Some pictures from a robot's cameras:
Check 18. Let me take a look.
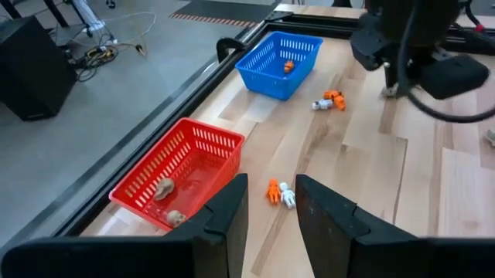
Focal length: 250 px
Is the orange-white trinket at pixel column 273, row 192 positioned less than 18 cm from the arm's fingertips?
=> No.
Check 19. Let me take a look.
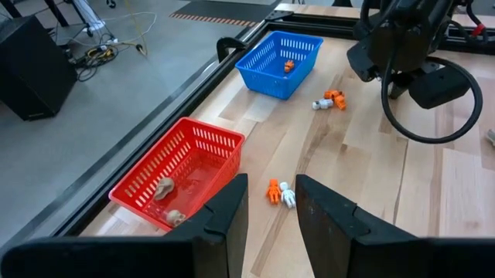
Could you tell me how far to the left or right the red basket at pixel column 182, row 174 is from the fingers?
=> Left 11 cm.
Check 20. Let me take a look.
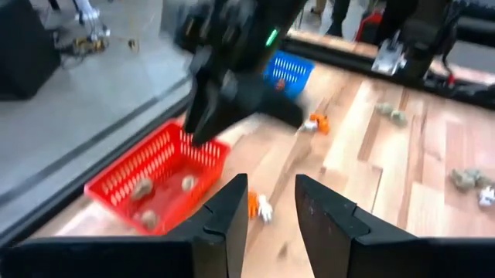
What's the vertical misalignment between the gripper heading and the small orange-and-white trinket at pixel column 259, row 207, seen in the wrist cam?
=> Down 14 cm.
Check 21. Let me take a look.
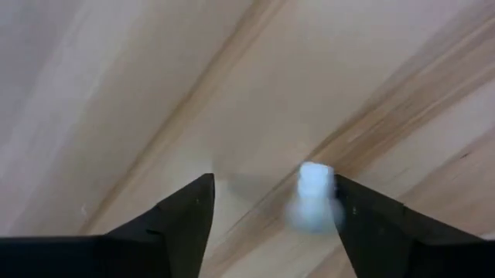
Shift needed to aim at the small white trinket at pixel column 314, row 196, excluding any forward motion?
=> Right 2 cm and down 1 cm.
